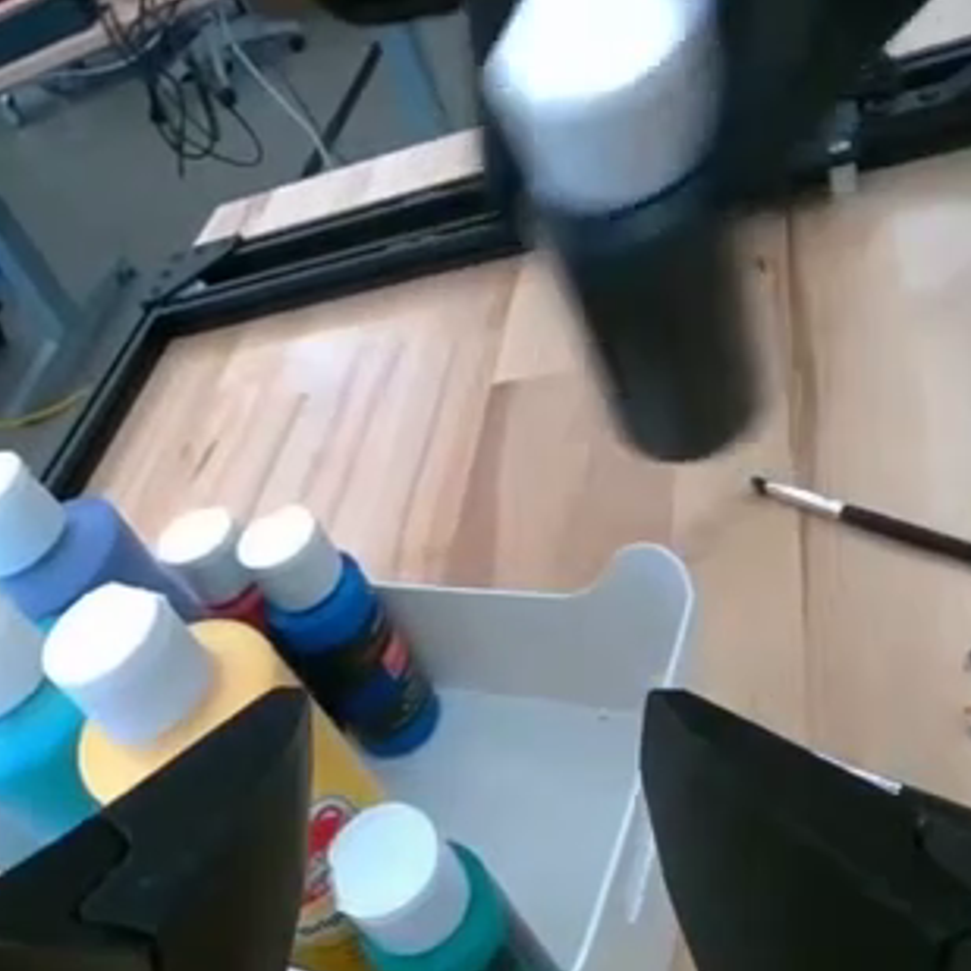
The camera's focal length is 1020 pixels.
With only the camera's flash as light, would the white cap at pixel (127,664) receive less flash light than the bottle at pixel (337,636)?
No.
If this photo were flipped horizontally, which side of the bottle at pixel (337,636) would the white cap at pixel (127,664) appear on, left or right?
Right.
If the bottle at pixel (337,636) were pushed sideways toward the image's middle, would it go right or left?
Right.
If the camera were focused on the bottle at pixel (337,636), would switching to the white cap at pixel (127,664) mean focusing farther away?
No.
